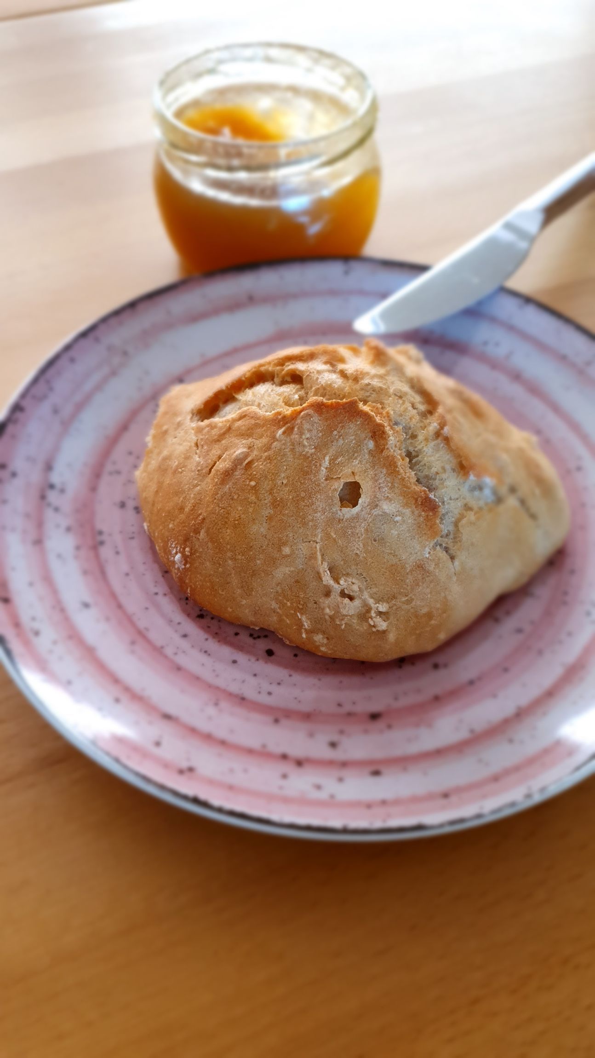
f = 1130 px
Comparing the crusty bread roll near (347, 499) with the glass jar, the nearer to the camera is the crusty bread roll.
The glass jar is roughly 82 millimeters across.
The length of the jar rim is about 76 millimeters.
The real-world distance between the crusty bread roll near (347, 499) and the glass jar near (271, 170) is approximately 135 millimeters.
